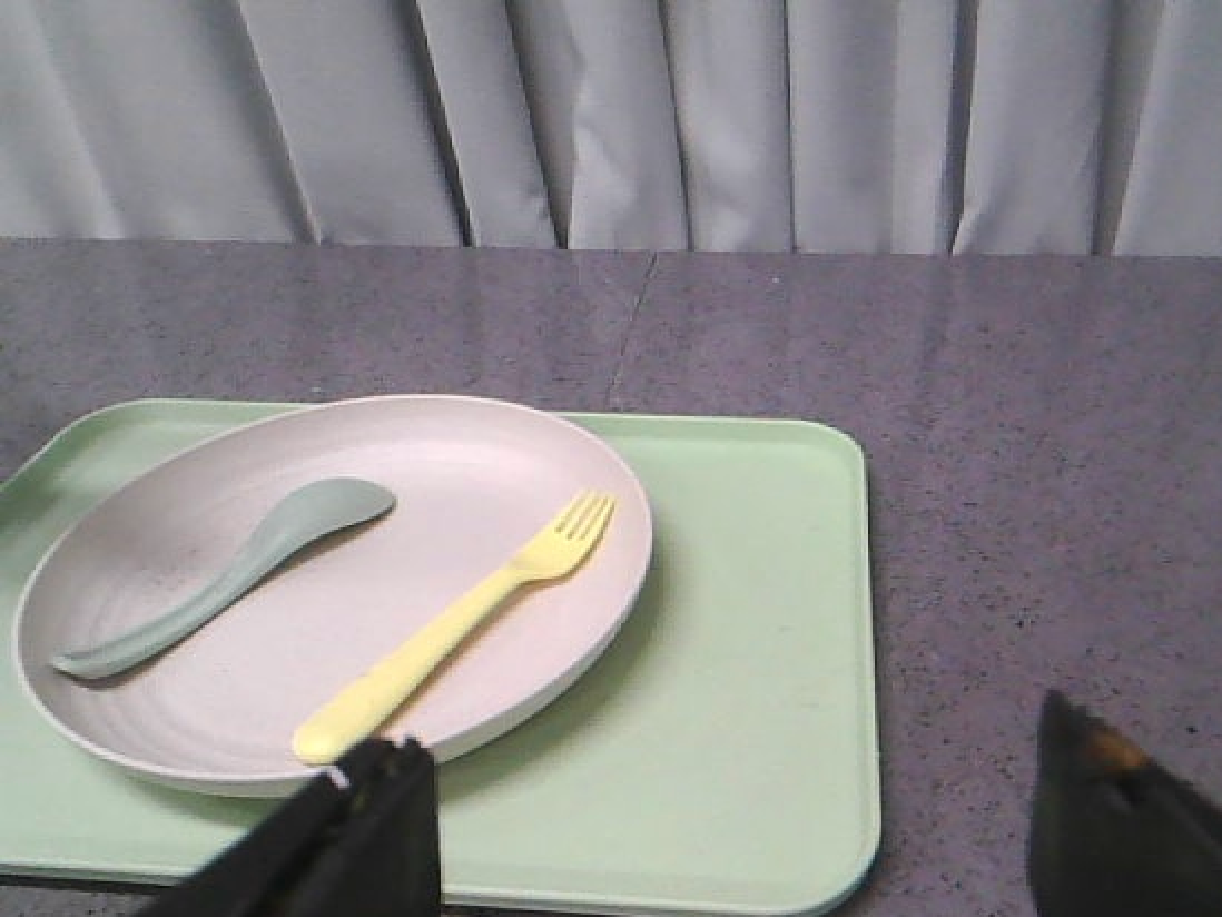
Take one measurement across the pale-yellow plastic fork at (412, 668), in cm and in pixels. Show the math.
Actual size: about 15.6 cm
Endpoints: (301, 760), (613, 502)
Size in the image = sqrt((613 - 301)^2 + (760 - 502)^2) = 405 px
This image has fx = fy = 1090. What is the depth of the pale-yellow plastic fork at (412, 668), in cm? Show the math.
Depth = focal length * actual size / size in the image = 1090 * 15.6 / 405 = 42.0 cm
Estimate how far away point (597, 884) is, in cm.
32.4
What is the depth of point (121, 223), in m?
0.769
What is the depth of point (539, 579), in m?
0.436
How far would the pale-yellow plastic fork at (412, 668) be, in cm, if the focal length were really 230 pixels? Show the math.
Depth = focal length * actual size / size in the image = 230 * 15.6 / 405 = 8.9 cm
